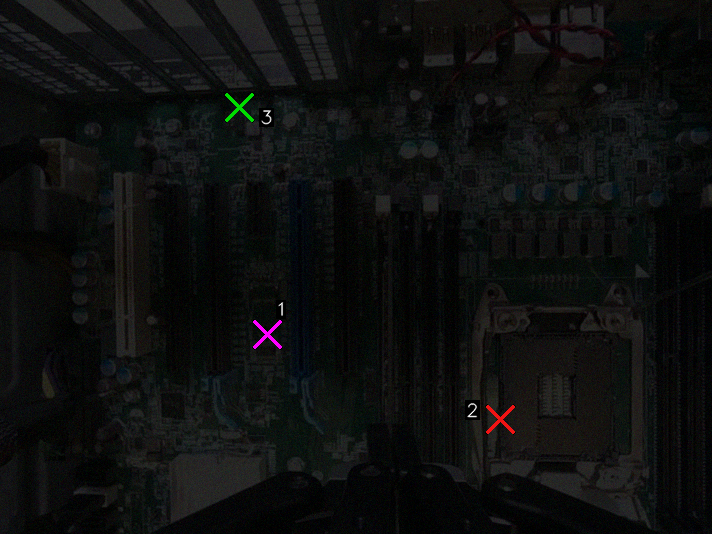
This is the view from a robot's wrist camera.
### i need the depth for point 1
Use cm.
21.2

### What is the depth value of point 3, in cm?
21.2

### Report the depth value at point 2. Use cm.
20.2

